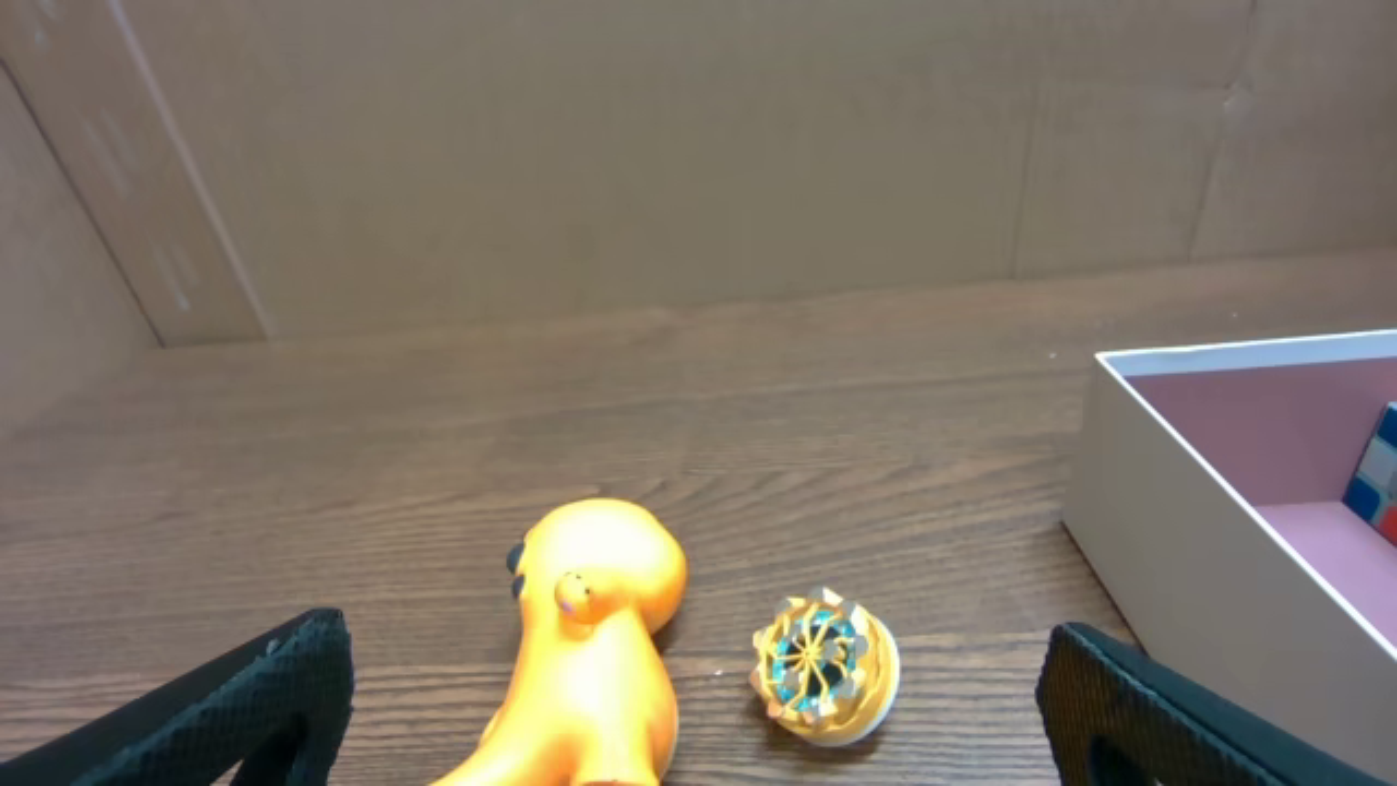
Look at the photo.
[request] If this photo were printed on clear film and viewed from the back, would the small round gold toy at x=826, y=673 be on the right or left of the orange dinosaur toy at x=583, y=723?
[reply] Left.
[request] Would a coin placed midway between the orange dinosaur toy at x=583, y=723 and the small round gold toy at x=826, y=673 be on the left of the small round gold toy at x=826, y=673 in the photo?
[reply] Yes.
